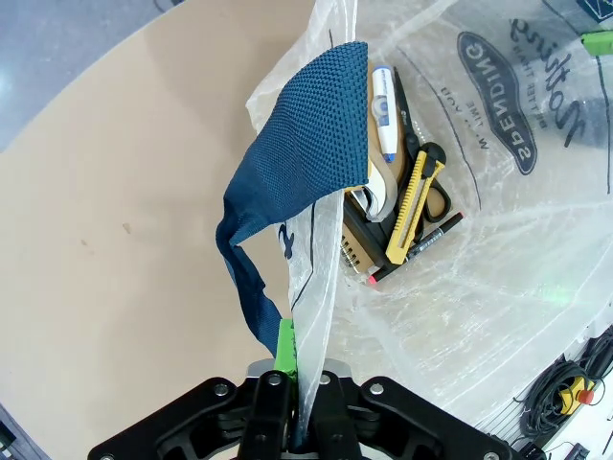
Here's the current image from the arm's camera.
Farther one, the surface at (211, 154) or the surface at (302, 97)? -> the surface at (211, 154)
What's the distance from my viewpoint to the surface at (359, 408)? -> about 9.2 centimetres
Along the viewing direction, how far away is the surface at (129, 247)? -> about 35.6 centimetres
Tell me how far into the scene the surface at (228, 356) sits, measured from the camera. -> about 38.7 centimetres
